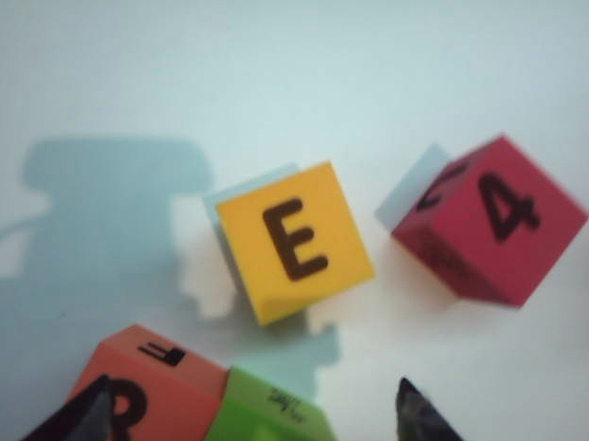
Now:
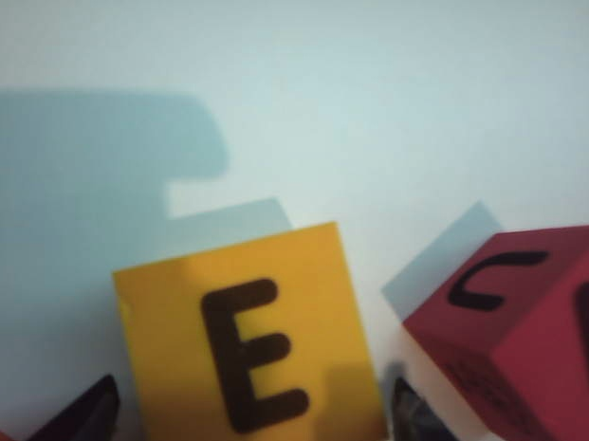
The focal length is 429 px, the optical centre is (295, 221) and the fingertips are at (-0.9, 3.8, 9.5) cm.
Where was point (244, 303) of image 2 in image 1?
[285, 212]
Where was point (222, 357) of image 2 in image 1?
[278, 242]
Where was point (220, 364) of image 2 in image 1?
[278, 247]
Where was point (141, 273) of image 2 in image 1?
[230, 203]
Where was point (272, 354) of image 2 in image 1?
[304, 238]
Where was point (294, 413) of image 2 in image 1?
[320, 267]
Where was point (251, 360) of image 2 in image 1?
[294, 242]
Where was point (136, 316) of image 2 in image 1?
[230, 226]
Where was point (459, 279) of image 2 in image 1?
[424, 196]
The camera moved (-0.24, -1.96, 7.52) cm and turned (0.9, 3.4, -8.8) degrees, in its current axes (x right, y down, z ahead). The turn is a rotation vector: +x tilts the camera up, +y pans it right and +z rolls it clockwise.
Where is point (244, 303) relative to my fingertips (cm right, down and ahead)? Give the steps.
Same point in image 1: (285, 212)
Lens distortion: small
With the camera's turn undone = (285, 212) rotated by (-0.9, -3.4, 8.8) degrees = (261, 215)
Disparity in y = 215 - 303 = -88 px
Pixels from centre = 215 - 221 = -6 px
Depth = (focal length * move down - pixels from centre * move ahead) / disparity = (429 * (-1.96) - (-6) * 7.52) / (-88) = (-840.84 - (-45.12)) / (-88) = -795.72 / (-88) = 9.0 cm
Right of the camera = (x - centre x) * depth / focal length = (244 - 295) * 9.0 / 429 = -1.1 cm
Down from the camera = (y - centre y) * depth / focal length = (303 - 221) * 9.0 / 429 = 1.7 cm
From the fingertips = (right, down, depth) - fingertips = (-1.1, 1.7, 9.0) - (-0.9, 3.8, 9.5) = (-0.2, -2.1, -0.5) cm
If I closed now, would that point be between the fingertips? no
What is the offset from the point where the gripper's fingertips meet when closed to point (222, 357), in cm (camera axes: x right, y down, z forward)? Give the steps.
Same point in image 1: (278, 242)
Lens distortion: small
With the camera's turn undone = (278, 242) rotated by (-0.9, -3.4, 8.8) degrees = (249, 244)
Disparity in y = 244 - 357 = -113 px
Pixels from centre = 244 - 221 = 23 px
Depth = (focal length * move down - pixels from centre * move ahead) / disparity = (429 * (-1.96) - 23 * 7.52) / (-113) = (-840.84 - 172.96) / (-113) = -1013.8 / (-113) = 9.0 cm
Right of the camera = (x - centre x) * depth / focal length = (222 - 295) * 9.0 / 429 = -1.5 cm
Down from the camera = (y - centre y) * depth / focal length = (357 - 221) * 9.0 / 429 = 2.9 cm
From the fingertips = (right, down, depth) - fingertips = (-1.5, 2.9, 9.0) - (-0.9, 3.8, 9.5) = (-0.6, -0.9, -0.5) cm
If I closed now, would that point be between the fingertips? maybe
